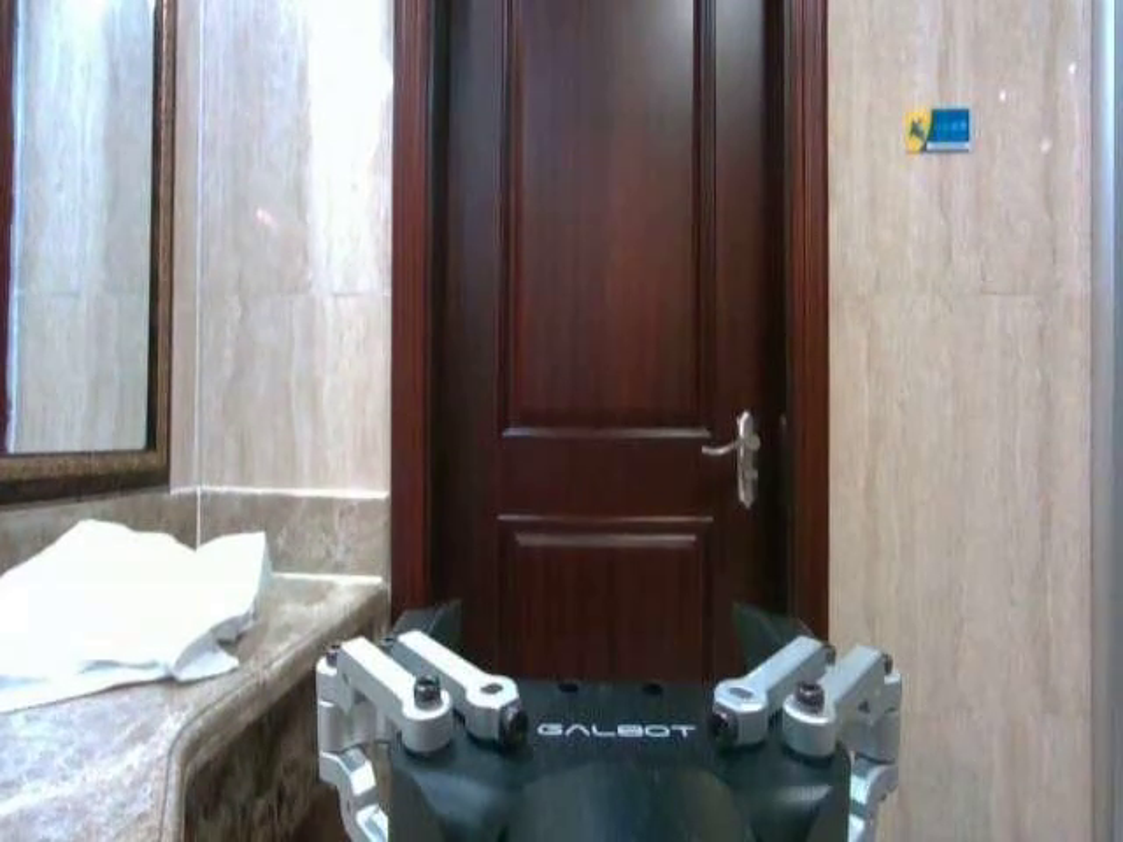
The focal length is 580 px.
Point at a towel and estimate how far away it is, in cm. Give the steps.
Pixel: (125, 602)
Edge pixels: (116, 524), (142, 681)
Span in pixels = sqrt((142 - 116)^2 + (681 - 524)^2) = 159 px
True span ≈ 17.6 cm
Distance from the camera = focal length * true span / span in pixels = 580 * 17.6 / 159 = 64.2 cm
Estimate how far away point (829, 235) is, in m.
1.075
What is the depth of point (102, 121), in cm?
112.9
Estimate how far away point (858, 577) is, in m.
1.078
